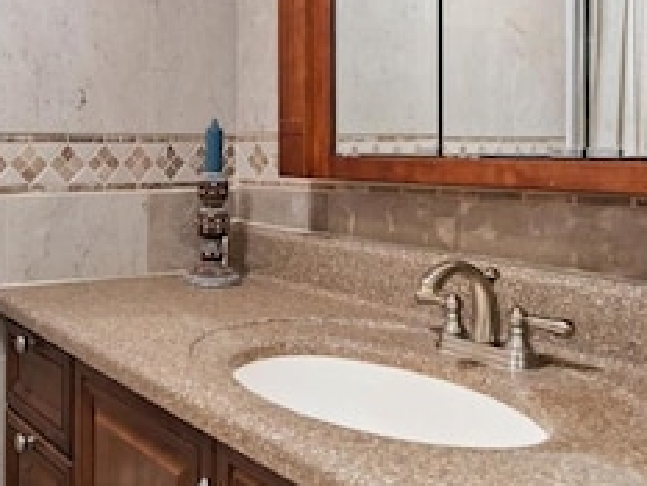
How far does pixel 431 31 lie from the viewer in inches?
53.0

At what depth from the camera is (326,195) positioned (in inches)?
62.8

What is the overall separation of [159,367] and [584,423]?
0.50 m

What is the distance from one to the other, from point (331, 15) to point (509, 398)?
31.8 inches

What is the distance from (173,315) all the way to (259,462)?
53 cm

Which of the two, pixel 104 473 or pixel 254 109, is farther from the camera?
pixel 254 109

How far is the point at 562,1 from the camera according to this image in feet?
3.82

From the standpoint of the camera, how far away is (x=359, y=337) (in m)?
1.26

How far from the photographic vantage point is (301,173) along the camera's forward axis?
59.2 inches

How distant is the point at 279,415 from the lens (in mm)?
837

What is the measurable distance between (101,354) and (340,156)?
62 centimetres

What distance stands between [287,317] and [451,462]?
0.59 meters

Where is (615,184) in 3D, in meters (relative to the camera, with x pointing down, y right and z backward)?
(-0.08, 0.37, -1.06)

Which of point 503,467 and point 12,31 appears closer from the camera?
point 503,467

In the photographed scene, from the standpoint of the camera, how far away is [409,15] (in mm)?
1374

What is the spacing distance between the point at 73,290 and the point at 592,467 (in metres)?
1.04

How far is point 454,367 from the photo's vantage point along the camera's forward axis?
111cm

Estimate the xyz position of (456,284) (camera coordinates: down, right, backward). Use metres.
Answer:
(0.06, 0.20, -1.24)

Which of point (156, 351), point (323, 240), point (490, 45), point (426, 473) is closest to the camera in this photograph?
point (426, 473)

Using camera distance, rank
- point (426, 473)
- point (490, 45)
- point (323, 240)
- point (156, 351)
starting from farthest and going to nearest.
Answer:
point (323, 240) > point (490, 45) > point (156, 351) > point (426, 473)

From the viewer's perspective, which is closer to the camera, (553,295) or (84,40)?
(553,295)

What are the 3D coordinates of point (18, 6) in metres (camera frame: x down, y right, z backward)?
(-0.48, -0.63, -1.38)

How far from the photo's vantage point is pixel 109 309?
4.29 feet
